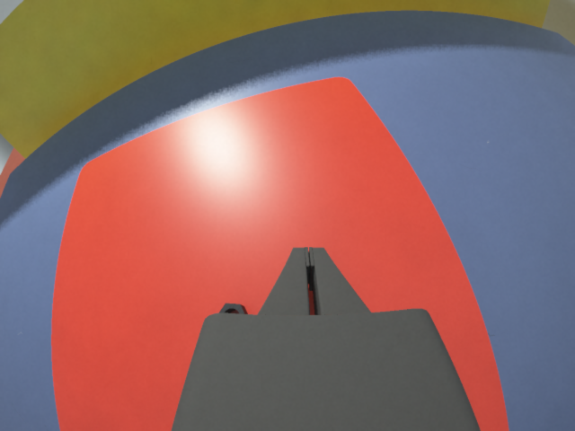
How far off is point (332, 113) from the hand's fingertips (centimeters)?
14.3 centimeters

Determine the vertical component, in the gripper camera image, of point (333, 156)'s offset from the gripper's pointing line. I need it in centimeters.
4.1 centimeters up

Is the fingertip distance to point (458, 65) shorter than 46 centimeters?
Yes

